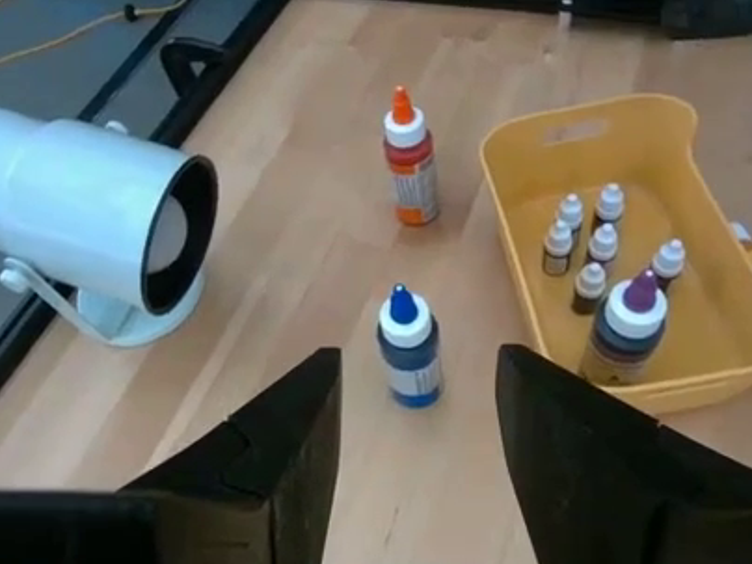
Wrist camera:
Of the yellow tray located at <566, 149> and the blue bottle located at <406, 332>, the object closer to the gripper's fingertips is the blue bottle.
To place the orange-red bottle located at <406, 134> at the big white cylinder located at <51, 190>, the robot would have to move it horizontally to the left in the image.
Toward the blue bottle located at <406, 332>, the big white cylinder located at <51, 190> must move in the image in this vertical direction: down.
Looking at the image, the blue bottle located at <406, 332> is positioned relative to the orange-red bottle located at <406, 134> in this vertical direction: down.
